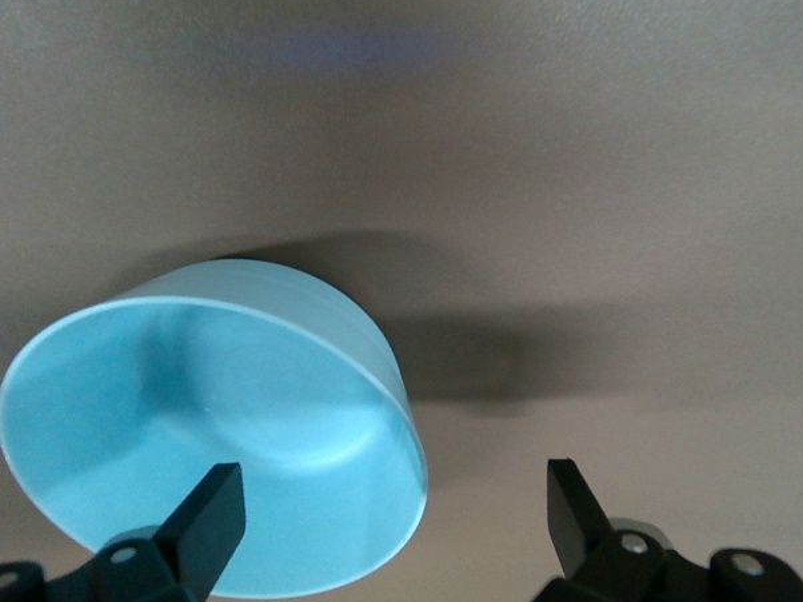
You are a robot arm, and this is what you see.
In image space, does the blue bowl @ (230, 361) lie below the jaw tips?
no
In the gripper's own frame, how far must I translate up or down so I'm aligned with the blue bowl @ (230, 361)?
0.031 metres up
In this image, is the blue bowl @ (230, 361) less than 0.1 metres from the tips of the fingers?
yes
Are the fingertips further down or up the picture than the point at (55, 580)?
up
